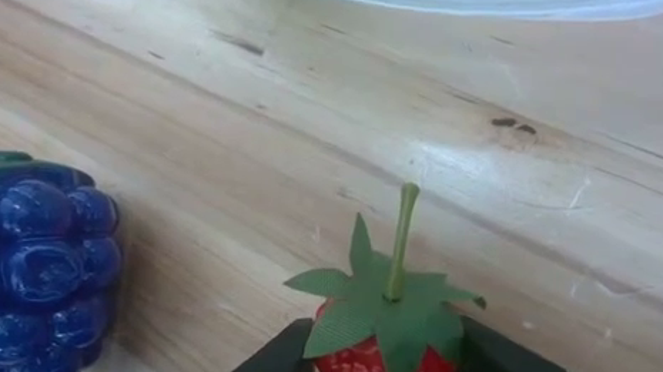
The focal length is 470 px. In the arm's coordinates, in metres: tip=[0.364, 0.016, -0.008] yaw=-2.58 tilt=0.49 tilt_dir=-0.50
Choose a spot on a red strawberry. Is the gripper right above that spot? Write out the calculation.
Red strawberry: pixel (382, 358)
Spot straight below the gripper: (382, 333)
Offset right in the picture ≈ 0.003 m
Offset up in the picture ≈ -0.003 m
Picture right, in the arm's axes = (cos(yaw), sin(yaw)) = (cos(-2.58), sin(-2.58)) = (-0.846, -0.533)
Picture up, in the arm's axes = (-sin(yaw), cos(yaw)) = (0.533, -0.846)
Move = offset right × picture right + offset up × picture up = 0.003 × (-0.846, -0.533) + (-0.003) × (0.533, -0.846) = (-0.004, 0.001) m
Target = tip + move = (0.364, 0.016) + (-0.004, 0.001) = (0.360, 0.017) m
Distance to move = √((-0.004)² + 0.001²) = 0.004 m
Lined up (within 0.02 m)? 0.004 < 0.02, so yes
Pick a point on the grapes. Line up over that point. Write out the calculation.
Grapes: pixel (3, 281)
Spot straight below the gripper: (382, 333)
Offset right in the picture ≈ -0.077 m
Offset up in the picture ≈ 0.012 m
Picture right, in the arm's axes = (cos(yaw), sin(yaw)) = (cos(-2.58), sin(-2.58)) = (-0.846, -0.533)
Picture up, in the arm's axes = (-sin(yaw), cos(yaw)) = (0.533, -0.846)
Move = offset right × picture right + offset up × picture up = -0.077 × (-0.846, -0.533) + 0.012 × (0.533, -0.846) = (0.072, 0.031) m
Target = tip + move = (0.364, 0.016) + (0.072, 0.031) = (0.436, 0.047) m
Distance to move = √(0.072² + 0.031²) = 0.078 m
Already lined up (within 0.02 m)? 0.078 ≥ 0.02, so no
